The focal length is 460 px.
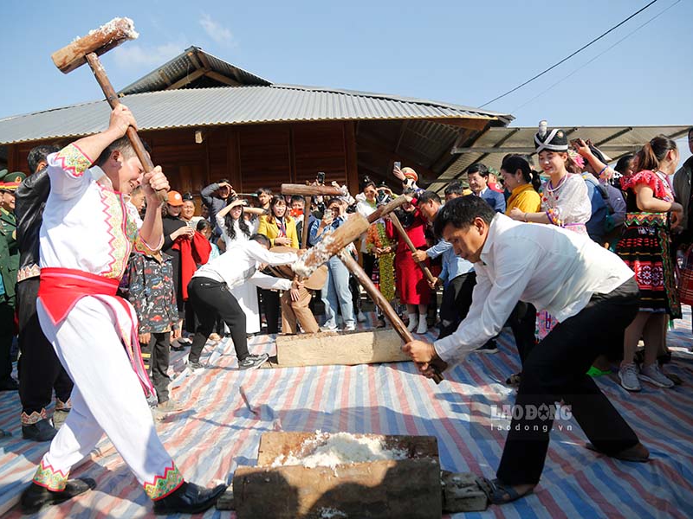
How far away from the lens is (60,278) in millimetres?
2193

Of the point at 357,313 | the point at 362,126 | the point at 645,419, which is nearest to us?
the point at 645,419

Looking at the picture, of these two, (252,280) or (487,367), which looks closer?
(487,367)

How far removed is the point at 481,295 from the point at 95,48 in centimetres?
260

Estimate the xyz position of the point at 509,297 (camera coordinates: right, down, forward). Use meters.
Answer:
(0.78, 0.18, 2.21)

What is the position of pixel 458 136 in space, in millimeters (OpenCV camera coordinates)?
(2598, -2857, 10670)

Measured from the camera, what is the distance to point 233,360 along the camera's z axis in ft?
17.7

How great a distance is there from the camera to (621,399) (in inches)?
136

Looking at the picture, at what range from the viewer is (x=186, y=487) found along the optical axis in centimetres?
228

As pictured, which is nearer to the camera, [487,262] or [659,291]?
[487,262]

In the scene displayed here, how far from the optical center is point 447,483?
223 centimetres

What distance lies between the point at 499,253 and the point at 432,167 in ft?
42.4

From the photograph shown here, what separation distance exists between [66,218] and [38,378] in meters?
1.55

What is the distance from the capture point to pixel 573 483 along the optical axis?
236cm

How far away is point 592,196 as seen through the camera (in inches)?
163

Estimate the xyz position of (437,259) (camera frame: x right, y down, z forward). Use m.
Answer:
(1.21, -0.01, 6.11)

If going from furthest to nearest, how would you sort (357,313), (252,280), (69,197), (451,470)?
(357,313), (252,280), (451,470), (69,197)

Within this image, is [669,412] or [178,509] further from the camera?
[669,412]

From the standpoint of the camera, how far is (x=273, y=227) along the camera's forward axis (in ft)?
23.0

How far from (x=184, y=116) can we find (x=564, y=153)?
26.4 feet

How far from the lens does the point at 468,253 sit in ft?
7.84

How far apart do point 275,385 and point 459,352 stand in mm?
2503

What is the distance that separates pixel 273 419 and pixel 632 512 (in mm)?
2371
